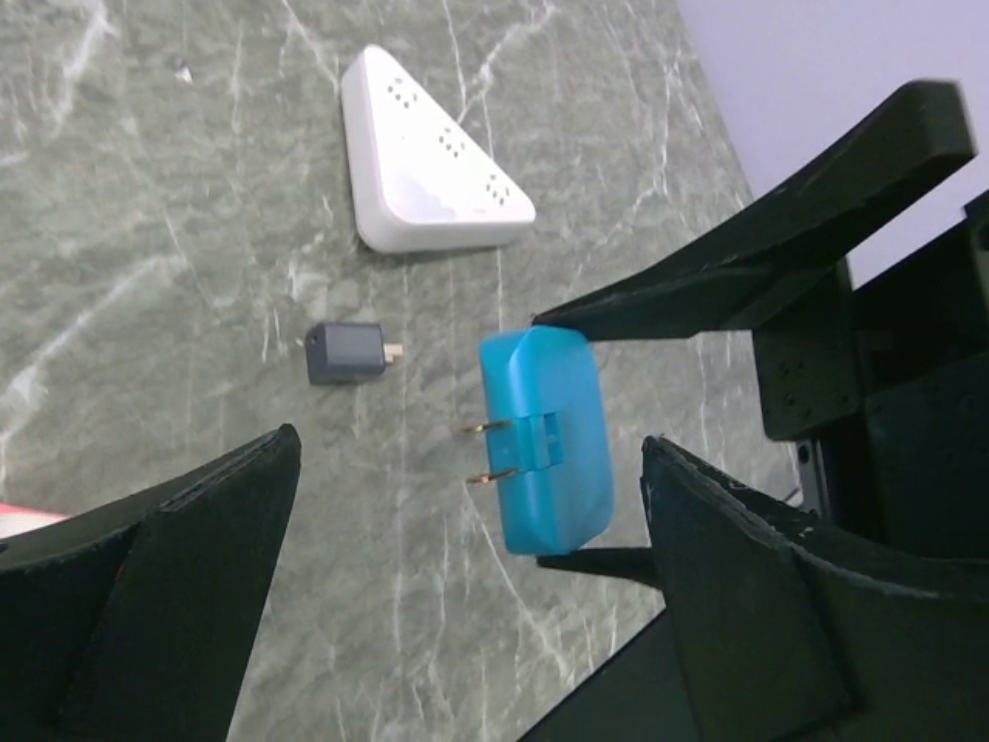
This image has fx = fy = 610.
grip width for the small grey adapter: 0.033 m
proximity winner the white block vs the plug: The plug
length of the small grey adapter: 0.050 m
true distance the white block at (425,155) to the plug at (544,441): 0.253 m
